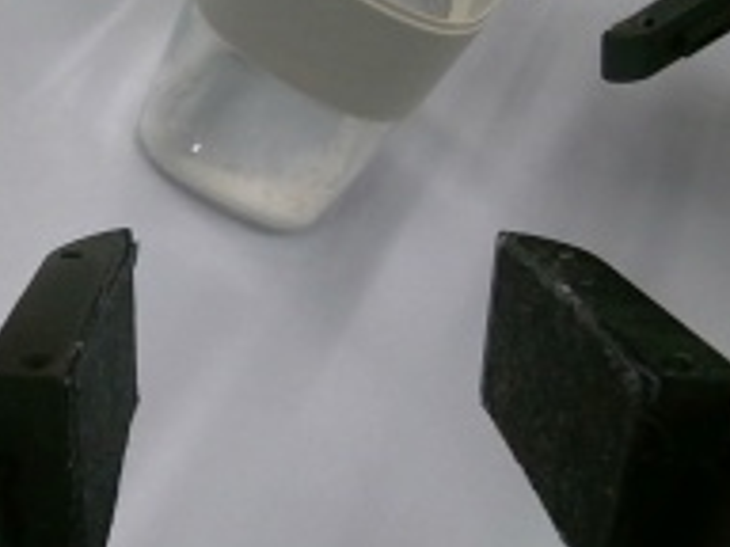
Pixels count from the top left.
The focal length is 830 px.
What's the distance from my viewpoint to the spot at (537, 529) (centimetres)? Depth: 27.7cm.
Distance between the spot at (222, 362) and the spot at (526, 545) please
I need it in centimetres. I get 11.3cm.
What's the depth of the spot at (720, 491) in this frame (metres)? 0.078m from the camera.
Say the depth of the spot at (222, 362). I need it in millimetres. Its depth is about 250mm.
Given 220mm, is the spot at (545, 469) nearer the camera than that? Yes.
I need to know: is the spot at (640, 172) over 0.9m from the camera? No.
